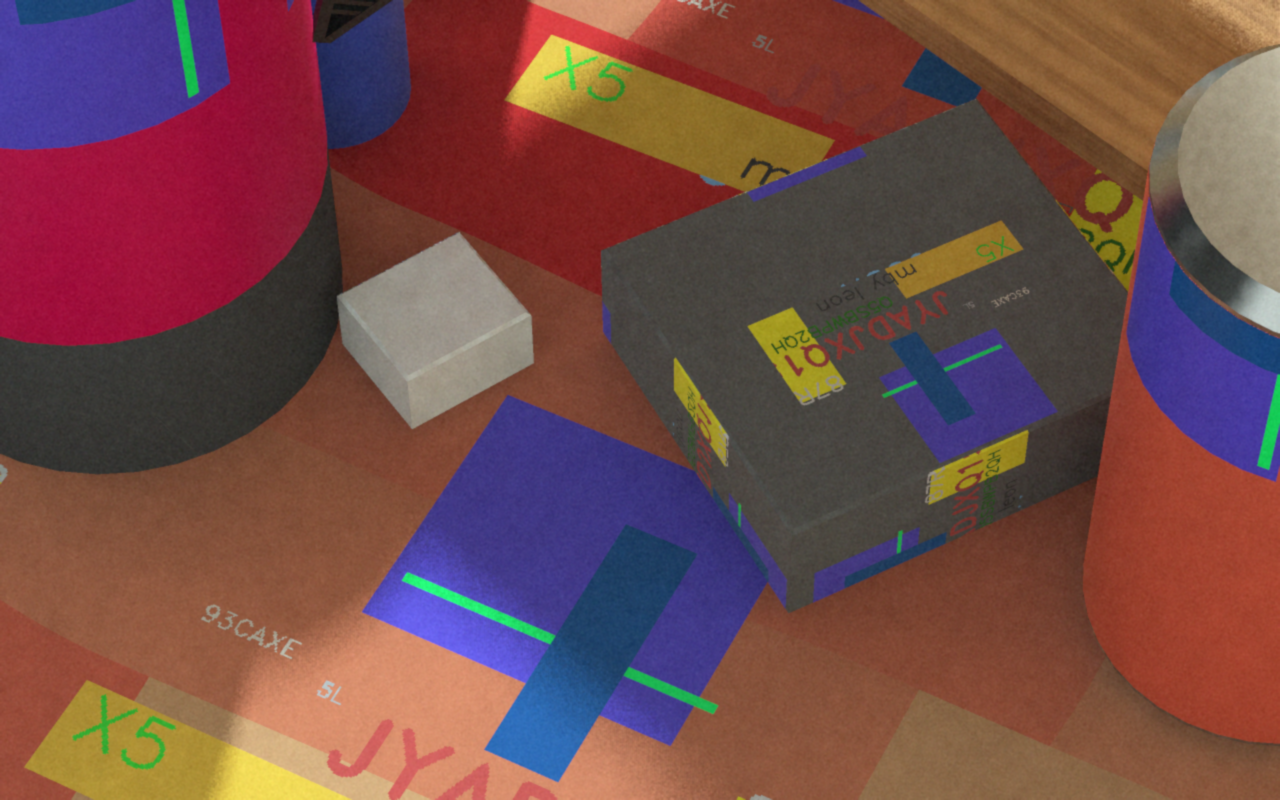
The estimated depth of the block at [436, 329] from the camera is 66.3cm.
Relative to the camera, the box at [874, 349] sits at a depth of 64.6cm.
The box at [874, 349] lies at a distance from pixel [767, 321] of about 2.1cm.
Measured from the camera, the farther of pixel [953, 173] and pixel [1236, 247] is pixel [953, 173].
